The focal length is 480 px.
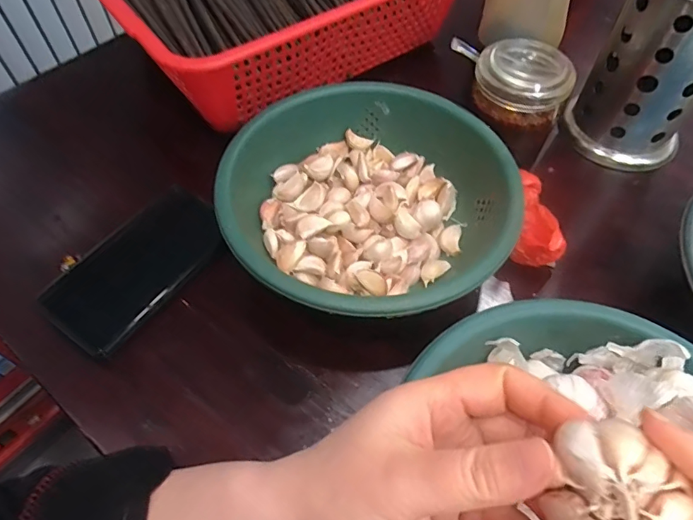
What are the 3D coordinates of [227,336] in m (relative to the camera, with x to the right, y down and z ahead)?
(-0.098, 0.063, 0.397)

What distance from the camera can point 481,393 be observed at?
20.0 centimetres

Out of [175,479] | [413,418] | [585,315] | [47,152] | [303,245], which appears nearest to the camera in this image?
[413,418]

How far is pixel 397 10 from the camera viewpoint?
480mm

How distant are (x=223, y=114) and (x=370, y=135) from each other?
0.15 metres

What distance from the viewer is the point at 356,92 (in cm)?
42.9

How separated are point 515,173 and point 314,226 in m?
0.16

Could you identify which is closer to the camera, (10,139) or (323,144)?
(323,144)

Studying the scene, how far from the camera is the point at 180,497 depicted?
0.23m

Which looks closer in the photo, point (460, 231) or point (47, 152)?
point (460, 231)

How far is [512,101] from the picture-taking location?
0.44 m

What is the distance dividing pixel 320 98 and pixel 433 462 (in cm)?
32.8

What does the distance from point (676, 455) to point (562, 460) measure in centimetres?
3.4

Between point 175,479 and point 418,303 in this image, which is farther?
point 418,303

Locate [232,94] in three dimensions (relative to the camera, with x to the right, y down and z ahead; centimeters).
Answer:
(-10.5, -15.3, 44.6)

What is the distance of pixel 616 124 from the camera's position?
47.0 centimetres

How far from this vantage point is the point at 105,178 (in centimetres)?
106.0

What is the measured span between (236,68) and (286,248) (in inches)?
6.36

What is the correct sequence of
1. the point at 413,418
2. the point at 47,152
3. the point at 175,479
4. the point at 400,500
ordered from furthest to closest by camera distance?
the point at 47,152 → the point at 175,479 → the point at 413,418 → the point at 400,500

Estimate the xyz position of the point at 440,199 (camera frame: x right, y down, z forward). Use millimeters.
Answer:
(83, -53, 426)

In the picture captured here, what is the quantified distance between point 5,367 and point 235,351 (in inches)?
27.33

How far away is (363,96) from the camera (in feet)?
1.42

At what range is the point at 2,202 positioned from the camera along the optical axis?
2.867ft
